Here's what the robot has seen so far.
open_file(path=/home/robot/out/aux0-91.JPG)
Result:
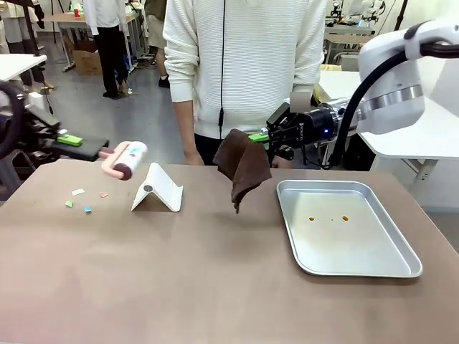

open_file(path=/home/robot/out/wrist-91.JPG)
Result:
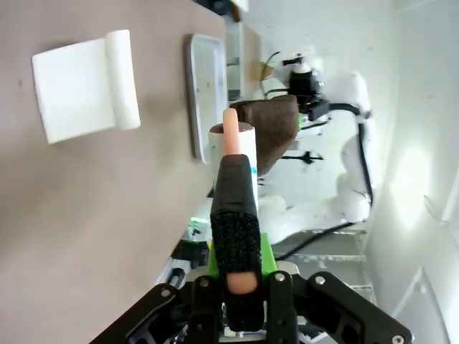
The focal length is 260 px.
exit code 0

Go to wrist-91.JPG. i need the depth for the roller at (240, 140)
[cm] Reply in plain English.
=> I'd estimate 16.4 cm.
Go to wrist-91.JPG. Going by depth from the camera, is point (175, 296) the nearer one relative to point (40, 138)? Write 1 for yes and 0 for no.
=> 1
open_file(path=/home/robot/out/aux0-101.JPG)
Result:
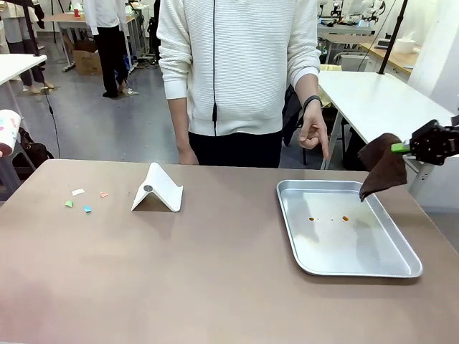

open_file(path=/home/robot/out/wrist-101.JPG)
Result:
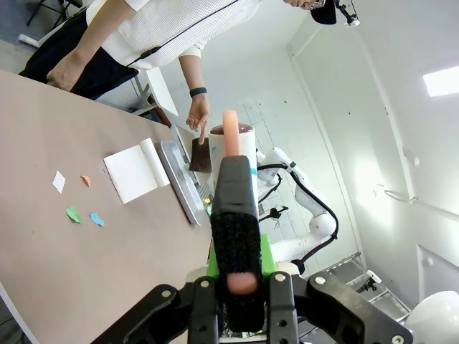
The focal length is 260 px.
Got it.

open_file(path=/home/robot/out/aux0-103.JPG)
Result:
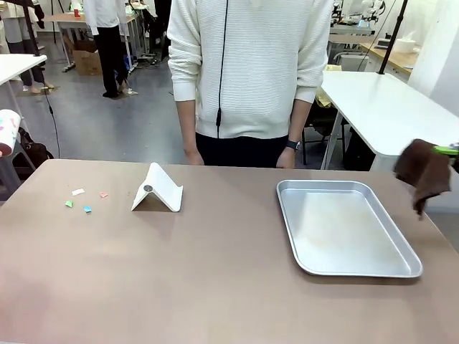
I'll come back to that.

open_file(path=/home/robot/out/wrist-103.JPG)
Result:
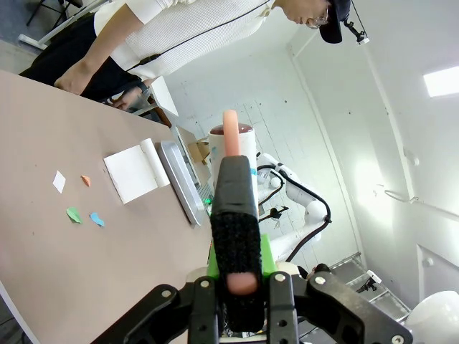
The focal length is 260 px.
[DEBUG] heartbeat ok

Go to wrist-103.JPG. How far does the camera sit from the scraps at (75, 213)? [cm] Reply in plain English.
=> The scraps at (75, 213) sits about 32.7 cm away.
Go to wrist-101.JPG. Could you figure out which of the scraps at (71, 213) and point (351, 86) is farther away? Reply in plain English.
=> Point (351, 86) is further.
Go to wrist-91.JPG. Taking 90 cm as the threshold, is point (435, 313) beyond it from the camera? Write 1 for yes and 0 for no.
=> 1
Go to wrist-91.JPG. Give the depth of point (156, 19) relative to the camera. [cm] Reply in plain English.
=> It's about 42.2 cm away.
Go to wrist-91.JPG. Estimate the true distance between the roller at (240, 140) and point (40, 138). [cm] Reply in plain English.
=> My estimate is 22.4 cm.
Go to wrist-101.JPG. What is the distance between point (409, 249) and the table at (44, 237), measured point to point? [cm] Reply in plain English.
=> It comes to 341.1 cm.
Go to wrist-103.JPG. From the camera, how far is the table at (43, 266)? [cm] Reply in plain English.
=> Close to 22.4 cm.
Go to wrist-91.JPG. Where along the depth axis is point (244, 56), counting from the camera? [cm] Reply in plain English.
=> The camera is 180.5 cm from point (244, 56).
